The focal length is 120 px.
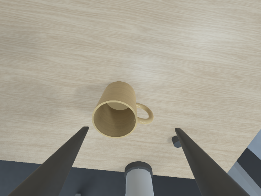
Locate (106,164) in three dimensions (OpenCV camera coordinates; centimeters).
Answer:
(-7.6, 21.3, 38.6)

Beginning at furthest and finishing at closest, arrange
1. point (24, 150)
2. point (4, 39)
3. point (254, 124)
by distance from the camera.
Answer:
point (24, 150) > point (254, 124) > point (4, 39)

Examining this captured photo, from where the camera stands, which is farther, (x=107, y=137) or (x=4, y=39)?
(x=107, y=137)

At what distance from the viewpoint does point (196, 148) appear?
0.369ft

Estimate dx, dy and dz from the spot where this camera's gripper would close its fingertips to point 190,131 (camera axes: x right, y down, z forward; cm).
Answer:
(16.1, 5.4, 17.7)

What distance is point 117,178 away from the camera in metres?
1.709

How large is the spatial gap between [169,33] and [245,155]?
2.044 meters

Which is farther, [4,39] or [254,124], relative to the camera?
[254,124]

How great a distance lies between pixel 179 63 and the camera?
25.1 centimetres

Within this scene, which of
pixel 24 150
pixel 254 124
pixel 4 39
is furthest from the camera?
pixel 24 150

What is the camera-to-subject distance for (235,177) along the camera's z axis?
129.6 centimetres

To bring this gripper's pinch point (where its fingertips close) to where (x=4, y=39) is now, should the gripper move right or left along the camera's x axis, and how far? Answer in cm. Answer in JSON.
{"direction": "left", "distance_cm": 24.4}

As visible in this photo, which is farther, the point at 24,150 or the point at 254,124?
the point at 24,150

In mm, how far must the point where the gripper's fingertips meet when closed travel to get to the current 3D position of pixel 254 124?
367

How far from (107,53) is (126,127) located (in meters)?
0.151

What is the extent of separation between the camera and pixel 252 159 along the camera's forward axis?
1.538 m

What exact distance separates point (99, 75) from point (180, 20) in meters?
0.189

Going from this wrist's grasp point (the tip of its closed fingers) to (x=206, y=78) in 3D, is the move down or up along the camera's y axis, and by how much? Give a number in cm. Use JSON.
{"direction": "up", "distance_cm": 8.1}

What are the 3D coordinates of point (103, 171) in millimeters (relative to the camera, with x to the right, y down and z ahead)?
(-364, 1003, 1649)

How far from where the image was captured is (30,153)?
0.364 metres

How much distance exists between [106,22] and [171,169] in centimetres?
44.9

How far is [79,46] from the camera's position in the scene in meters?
0.238

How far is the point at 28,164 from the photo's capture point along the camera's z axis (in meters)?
1.584

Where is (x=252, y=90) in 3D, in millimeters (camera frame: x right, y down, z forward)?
(280, -16, 277)

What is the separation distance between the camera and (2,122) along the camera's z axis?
1.040 feet

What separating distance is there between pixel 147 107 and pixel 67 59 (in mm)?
195

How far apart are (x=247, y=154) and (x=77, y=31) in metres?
2.173
